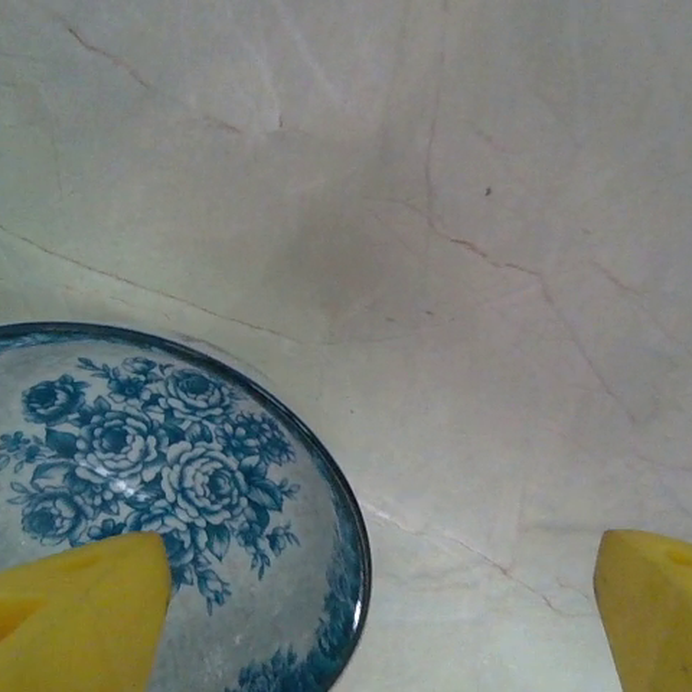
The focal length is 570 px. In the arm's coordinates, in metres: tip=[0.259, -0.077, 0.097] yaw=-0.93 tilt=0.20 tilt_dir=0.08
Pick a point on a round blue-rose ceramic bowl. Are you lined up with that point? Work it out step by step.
Round blue-rose ceramic bowl: pixel (140, 476)
Where the gripper would land: (350, 392)
Gap right in the picture ≈ -0.062 m
Gap up in the picture ≈ -0.021 m
Picture right, in the arm's axes = (cos(yaw), sin(yaw)) = (cos(-0.93), sin(-0.93)) = (0.598, -0.802)
Picture up, in the arm's axes = (-sin(yaw), cos(yaw)) = (0.802, 0.598)
Move = gap right · picture right + gap up · picture up = -0.062 · (0.598, -0.802) + (-0.021) · (0.802, 0.598) = (-0.054, 0.037) m
Target = tip + move = (0.259, -0.077) + (-0.054, 0.037) = (0.205, -0.040) m
Length of the move = √((-0.054)² + 0.037²) = 0.065 m
Lined up (within 0.02 m)? 0.065 ≥ 0.02, so no
